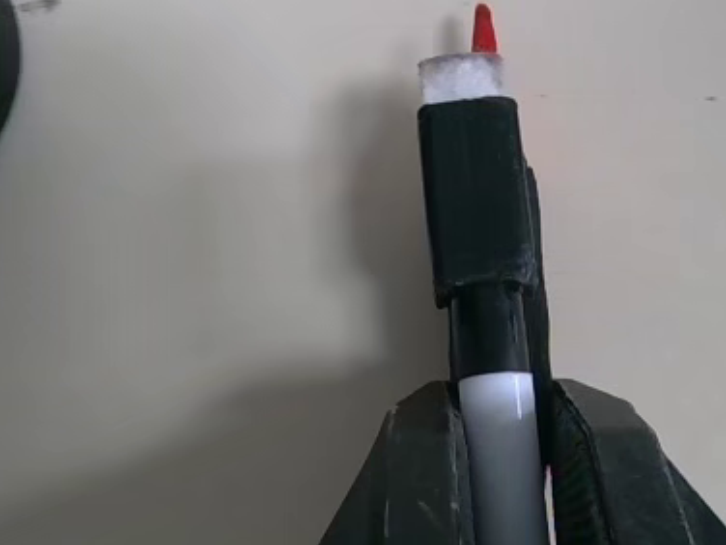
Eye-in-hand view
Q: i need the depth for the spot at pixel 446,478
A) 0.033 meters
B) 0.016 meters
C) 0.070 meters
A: C
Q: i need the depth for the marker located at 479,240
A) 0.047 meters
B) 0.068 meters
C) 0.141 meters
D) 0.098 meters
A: D
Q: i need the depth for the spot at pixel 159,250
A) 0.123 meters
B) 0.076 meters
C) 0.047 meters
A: A
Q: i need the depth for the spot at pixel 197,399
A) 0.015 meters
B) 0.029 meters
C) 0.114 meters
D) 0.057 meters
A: C
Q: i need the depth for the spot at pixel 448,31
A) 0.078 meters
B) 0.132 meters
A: B
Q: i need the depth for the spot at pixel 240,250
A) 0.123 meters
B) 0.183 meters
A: A
